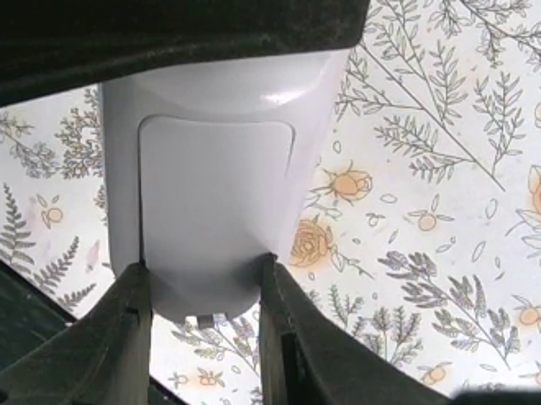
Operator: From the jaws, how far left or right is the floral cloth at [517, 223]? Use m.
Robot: Right by 0.158 meters
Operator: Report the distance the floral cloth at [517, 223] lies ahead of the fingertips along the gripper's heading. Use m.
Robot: Roughly 0.121 meters
